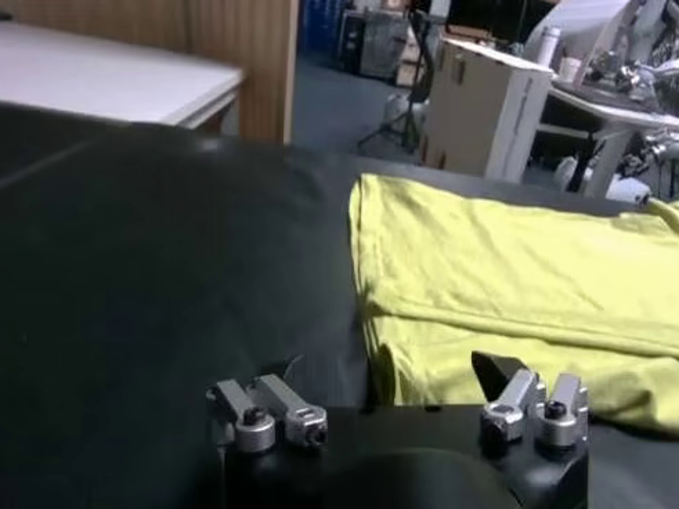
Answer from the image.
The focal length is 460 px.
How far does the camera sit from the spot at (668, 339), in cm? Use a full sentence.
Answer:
The scene depth at the spot at (668, 339) is 32.1 cm.
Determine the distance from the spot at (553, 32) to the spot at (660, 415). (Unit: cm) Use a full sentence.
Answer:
The segment joining the spot at (553, 32) and the spot at (660, 415) has a length of 186.7 cm.
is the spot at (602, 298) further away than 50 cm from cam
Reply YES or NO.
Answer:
NO.
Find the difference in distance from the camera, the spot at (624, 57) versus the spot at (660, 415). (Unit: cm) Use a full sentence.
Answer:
The camera's distance to the spot at (624, 57) is greater than its distance to the spot at (660, 415) by 241.6 cm.
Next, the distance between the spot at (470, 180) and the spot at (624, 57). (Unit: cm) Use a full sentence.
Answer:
The 3D distance between the spot at (470, 180) and the spot at (624, 57) comes to 285.0 cm.
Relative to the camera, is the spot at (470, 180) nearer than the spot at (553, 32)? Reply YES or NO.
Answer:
YES.
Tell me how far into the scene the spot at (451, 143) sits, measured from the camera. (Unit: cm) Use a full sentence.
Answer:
Measured from the camera, the spot at (451, 143) is 151.3 cm away.
